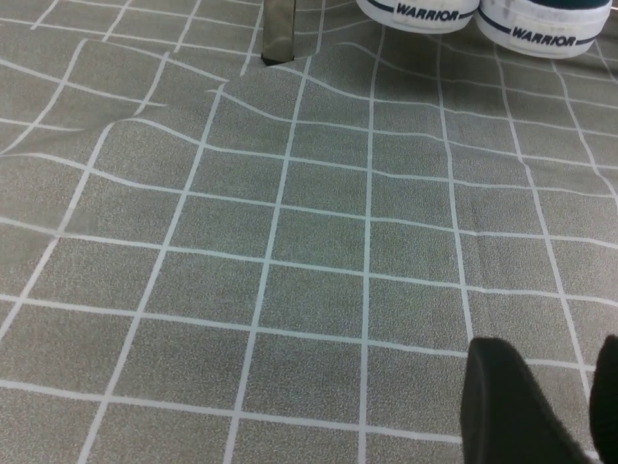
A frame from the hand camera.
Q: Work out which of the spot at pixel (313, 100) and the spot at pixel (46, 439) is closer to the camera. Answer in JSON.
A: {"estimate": "spot at pixel (46, 439)"}
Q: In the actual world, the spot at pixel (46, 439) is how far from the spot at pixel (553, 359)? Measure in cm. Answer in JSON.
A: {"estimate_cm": 19.9}
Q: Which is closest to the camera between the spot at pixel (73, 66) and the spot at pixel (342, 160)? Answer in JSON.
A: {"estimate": "spot at pixel (342, 160)"}
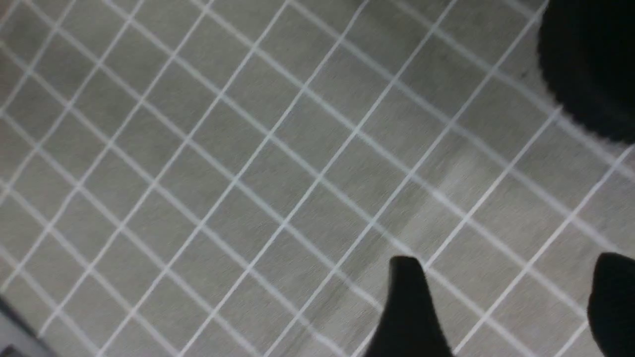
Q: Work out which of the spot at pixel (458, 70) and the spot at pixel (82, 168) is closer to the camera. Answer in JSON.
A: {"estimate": "spot at pixel (458, 70)"}
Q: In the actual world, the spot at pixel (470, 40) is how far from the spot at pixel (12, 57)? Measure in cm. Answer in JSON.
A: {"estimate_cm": 37.6}
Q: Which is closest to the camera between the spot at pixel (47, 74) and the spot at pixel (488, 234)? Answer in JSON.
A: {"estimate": "spot at pixel (488, 234)"}
